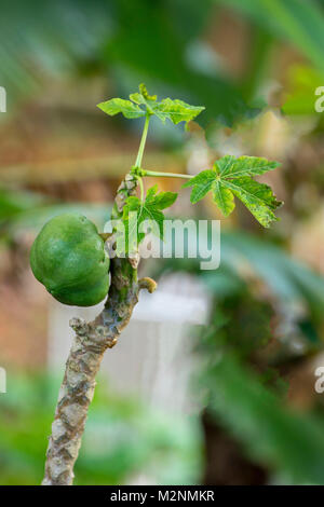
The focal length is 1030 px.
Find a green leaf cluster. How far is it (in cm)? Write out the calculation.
Position in the image: (151, 107)
Edge pixels: (98, 104), (202, 110)
Size in the image = sqrt((202 - 98)**2 + (110 - 104)**2) = 104 px
Physical size ~ 12.5 cm
Distance from the camera = focal length * physical size / size in the image = 1030 * 12.5 / 104 = 123.8 cm
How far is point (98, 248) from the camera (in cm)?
123.7
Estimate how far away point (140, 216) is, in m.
1.180
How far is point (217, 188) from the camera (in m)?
1.177
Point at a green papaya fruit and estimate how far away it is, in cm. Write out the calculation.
Position in the image: (71, 260)
Edge pixels: (54, 217), (89, 305)
Size in the image = sqrt((89 - 54)**2 + (305 - 217)**2) = 95 px
Physical size ~ 11.5 cm
Distance from the camera = focal length * physical size / size in the image = 1030 * 11.5 / 95 = 124.7 cm
